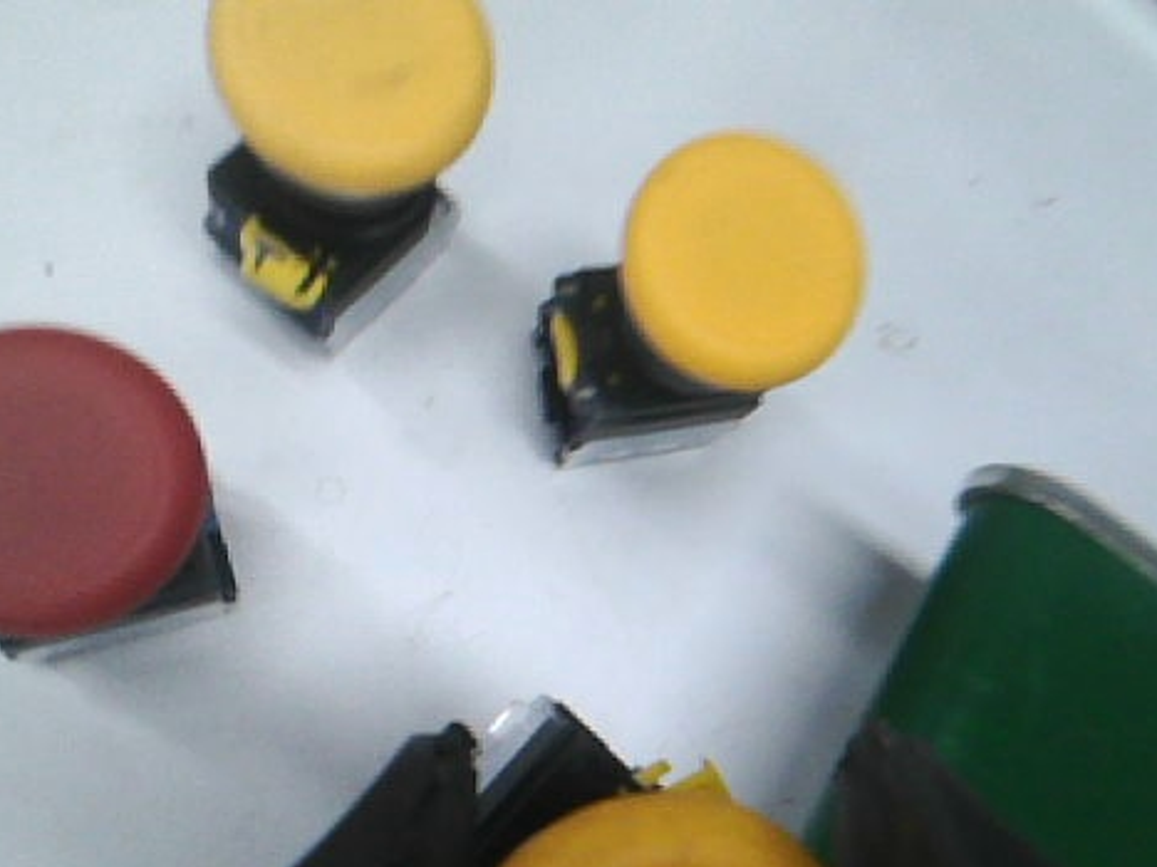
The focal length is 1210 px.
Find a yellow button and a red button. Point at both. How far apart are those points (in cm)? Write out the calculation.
Yellow button: at (358, 97), depth ≈ 16.8 cm
Red button: at (38, 489), depth ≈ 15.0 cm
Gap in the image plane ≈ 6.5 cm
Depth gap = 16.8 − 15.0 = 1.8 cm
Distance = √(gap in the image plane² + depth gap²) = √(6.5² + 1.8²) = 6.7 cm
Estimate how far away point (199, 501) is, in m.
0.159
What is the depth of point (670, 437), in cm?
23.7
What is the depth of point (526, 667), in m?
0.241
